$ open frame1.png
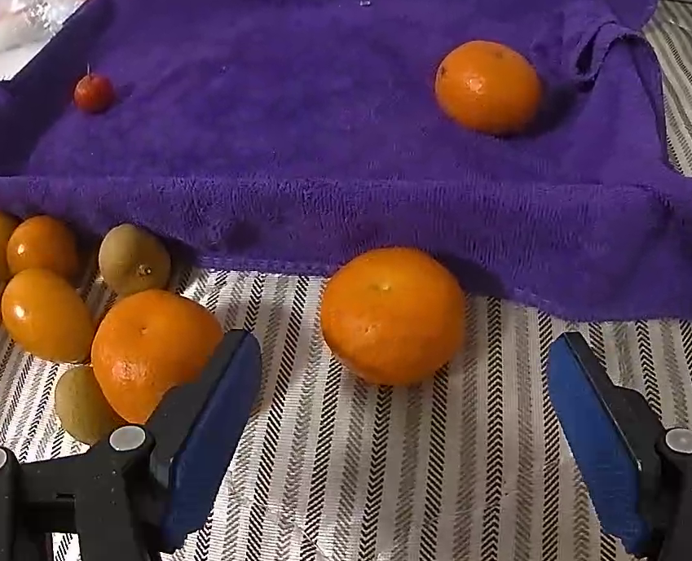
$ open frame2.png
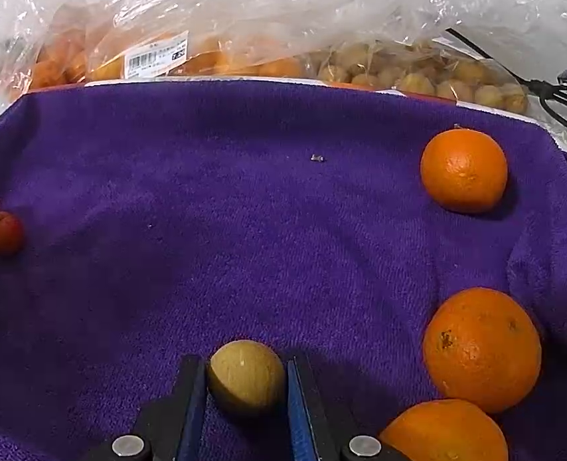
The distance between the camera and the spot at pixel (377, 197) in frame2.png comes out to 191 millimeters.
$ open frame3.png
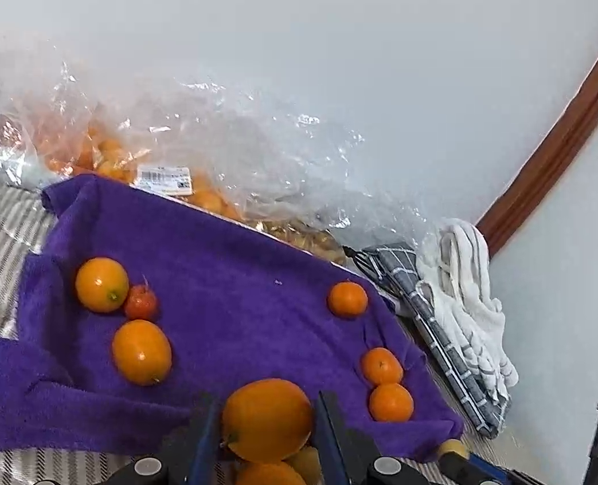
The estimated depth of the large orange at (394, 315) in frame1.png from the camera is 129 millimeters.
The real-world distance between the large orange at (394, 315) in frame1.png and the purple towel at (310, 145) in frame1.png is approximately 103 millimeters.
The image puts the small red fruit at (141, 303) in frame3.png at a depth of 198 millimeters.
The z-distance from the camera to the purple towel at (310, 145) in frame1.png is 204 millimeters.
